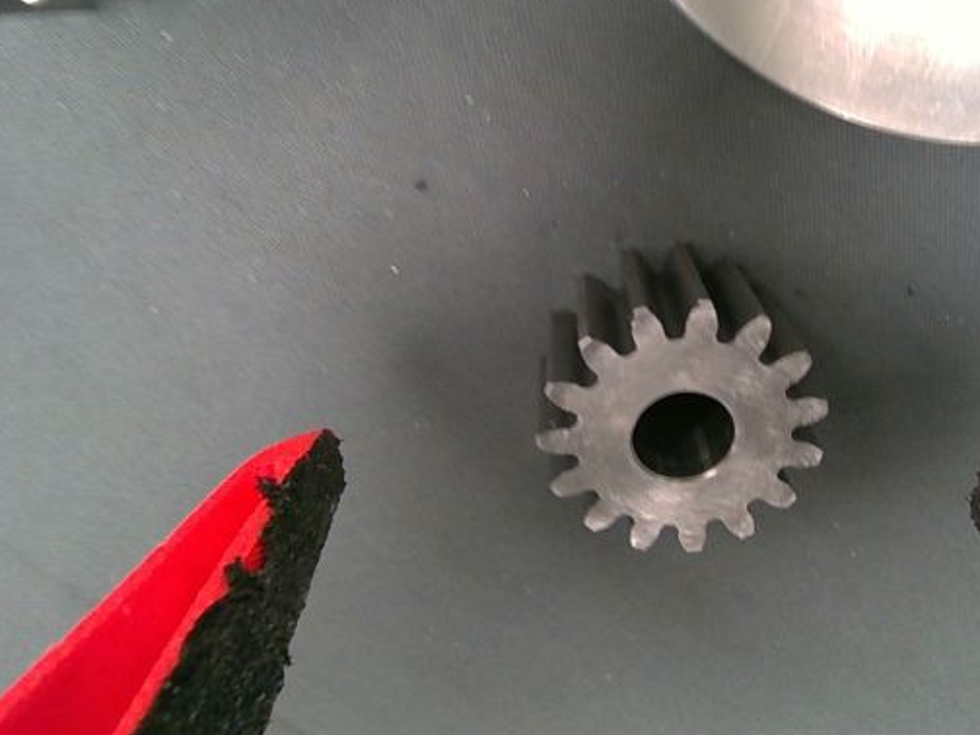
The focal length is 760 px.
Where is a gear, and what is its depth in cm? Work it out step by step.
Position in the image: (669, 370)
Edge pixels: (546, 383), (822, 419)
Span in the image = sqrt((822 - 546)^2 + (419 - 383)^2) = 278 px
Physical span: about 3.9 cm
Depth = focal length * physical span / span in the image = 760 * 3.9 / 278 = 10.7 cm
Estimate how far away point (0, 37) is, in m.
0.10
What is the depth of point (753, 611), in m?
0.15
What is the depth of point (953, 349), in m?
0.13
